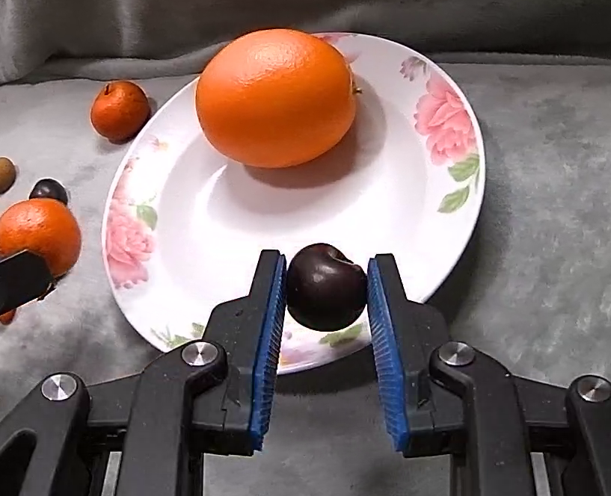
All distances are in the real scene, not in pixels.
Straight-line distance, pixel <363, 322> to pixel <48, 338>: 181mm.
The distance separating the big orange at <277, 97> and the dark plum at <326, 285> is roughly 93mm.
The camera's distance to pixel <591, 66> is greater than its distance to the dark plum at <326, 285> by 77mm.
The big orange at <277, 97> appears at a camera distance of 180mm.
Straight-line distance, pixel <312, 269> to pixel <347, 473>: 87mm.
